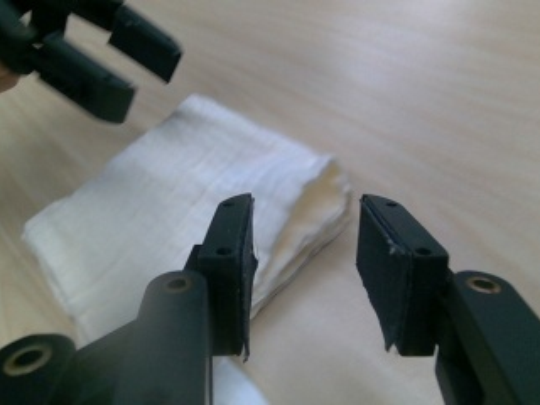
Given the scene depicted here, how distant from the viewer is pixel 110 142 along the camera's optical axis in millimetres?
274

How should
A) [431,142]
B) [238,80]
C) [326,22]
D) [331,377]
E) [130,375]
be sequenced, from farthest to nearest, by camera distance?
1. [326,22]
2. [238,80]
3. [431,142]
4. [331,377]
5. [130,375]

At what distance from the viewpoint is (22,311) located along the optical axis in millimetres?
197

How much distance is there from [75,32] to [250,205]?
1.377 ft

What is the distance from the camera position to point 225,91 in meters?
0.285

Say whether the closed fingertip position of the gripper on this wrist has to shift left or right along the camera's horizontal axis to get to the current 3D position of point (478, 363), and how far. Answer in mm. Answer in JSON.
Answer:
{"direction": "right", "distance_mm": 21}

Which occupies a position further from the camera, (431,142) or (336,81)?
(336,81)

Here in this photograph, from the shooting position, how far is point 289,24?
0.331m

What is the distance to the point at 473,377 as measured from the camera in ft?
0.202

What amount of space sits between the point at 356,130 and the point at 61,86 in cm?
16.3

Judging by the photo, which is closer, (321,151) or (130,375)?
(130,375)

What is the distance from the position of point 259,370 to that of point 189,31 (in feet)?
1.056

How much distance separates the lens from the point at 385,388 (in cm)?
14.3

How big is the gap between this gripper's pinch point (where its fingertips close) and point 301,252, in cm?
6.6

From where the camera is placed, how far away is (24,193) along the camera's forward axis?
0.257m

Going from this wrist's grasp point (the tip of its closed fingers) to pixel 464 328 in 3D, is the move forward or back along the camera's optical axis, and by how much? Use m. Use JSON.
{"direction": "back", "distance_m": 0.051}

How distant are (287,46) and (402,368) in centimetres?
26.0

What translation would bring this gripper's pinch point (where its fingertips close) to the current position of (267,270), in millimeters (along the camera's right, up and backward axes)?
(-11, -25, -56)

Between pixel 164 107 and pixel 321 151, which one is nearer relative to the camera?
pixel 321 151

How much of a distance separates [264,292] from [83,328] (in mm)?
89

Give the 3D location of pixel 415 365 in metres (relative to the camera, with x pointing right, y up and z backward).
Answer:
(0.059, -0.065, -0.146)

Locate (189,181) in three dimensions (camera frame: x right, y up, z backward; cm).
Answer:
(-4.4, 1.2, -20.4)

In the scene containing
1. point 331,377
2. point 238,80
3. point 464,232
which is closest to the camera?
point 331,377

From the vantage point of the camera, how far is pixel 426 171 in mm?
204

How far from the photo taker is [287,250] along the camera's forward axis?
0.564 ft

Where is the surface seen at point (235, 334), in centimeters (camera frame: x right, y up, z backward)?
(-0.7, -2.7, -7.5)

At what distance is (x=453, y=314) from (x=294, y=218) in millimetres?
113
